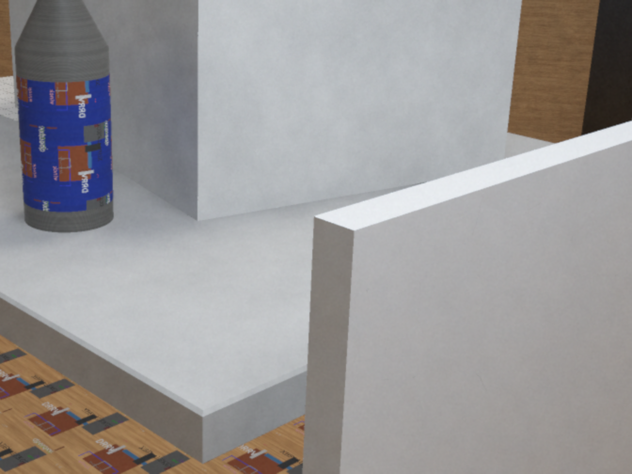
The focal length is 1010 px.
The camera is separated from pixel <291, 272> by 637 mm.
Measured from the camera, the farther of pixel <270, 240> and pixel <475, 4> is pixel <475, 4>.
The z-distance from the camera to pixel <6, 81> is 1143 mm.
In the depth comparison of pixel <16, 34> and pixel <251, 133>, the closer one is pixel <251, 133>.
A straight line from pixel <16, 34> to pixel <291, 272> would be 500 mm long.
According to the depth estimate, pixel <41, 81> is 651 mm from the camera.
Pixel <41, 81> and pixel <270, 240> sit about 185 mm from each other.
